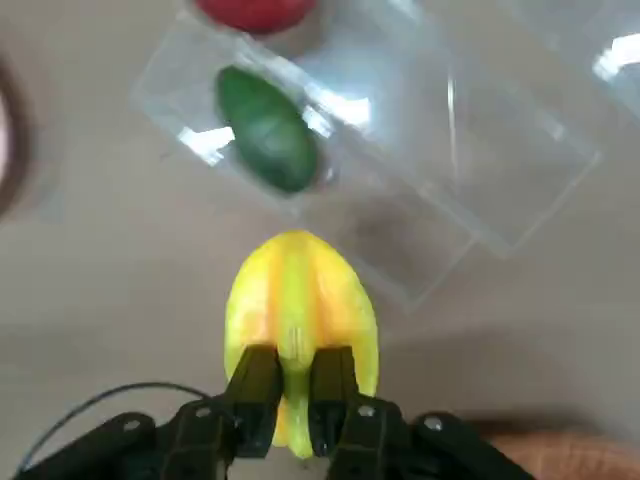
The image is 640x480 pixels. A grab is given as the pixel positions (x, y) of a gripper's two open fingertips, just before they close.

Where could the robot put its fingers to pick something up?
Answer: [[223, 148], [322, 109]]

